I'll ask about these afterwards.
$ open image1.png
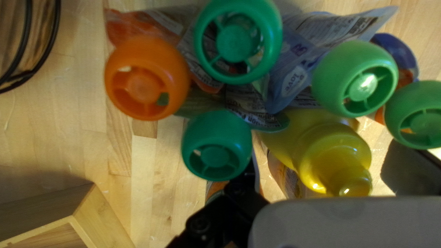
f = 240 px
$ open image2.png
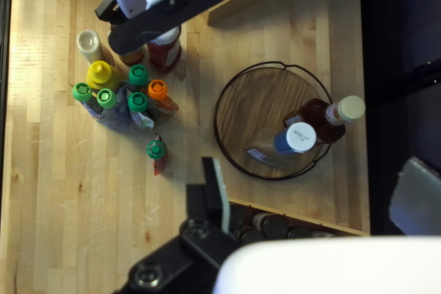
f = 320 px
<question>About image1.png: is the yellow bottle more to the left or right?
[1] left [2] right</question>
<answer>2</answer>
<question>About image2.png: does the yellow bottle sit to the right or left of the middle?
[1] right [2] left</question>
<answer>2</answer>
